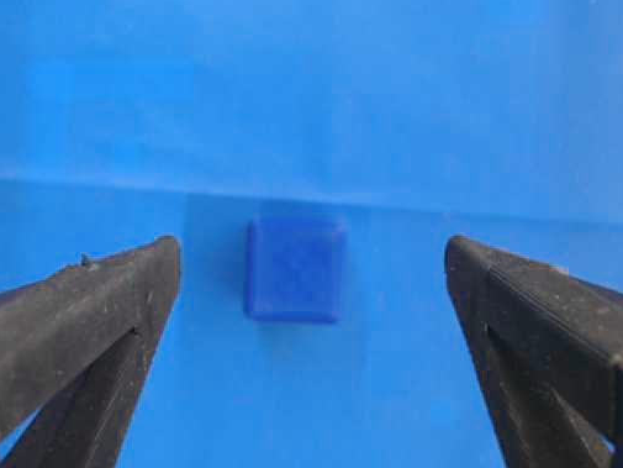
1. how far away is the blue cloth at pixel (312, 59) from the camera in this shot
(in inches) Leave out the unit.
13.3
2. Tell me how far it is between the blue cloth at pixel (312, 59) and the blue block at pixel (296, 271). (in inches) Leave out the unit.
3.8
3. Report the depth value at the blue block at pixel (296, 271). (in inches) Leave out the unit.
11.9
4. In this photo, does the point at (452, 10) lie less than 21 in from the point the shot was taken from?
yes
